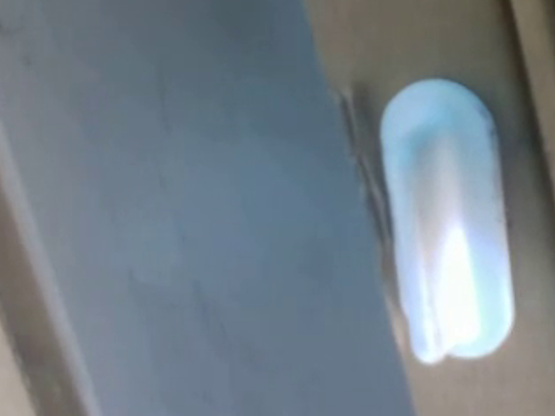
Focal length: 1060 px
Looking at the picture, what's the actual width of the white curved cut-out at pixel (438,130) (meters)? That'd be about 0.015 m.
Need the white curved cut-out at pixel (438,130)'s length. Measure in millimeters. 37 mm.
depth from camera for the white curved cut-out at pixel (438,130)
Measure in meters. 0.131 m or so.
